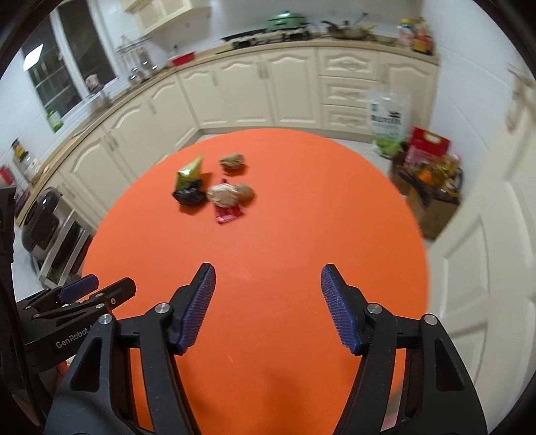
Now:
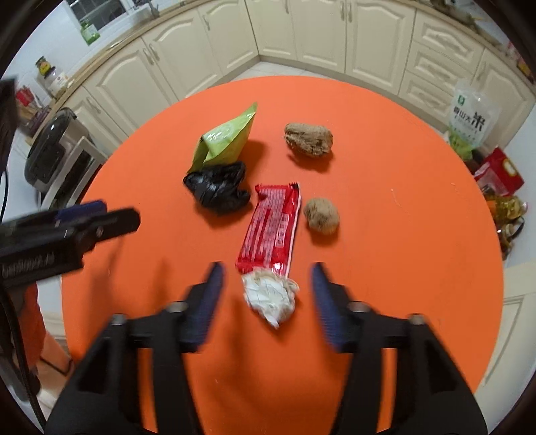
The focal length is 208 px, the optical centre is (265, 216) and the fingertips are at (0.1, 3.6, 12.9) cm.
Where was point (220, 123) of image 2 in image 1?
[184, 165]
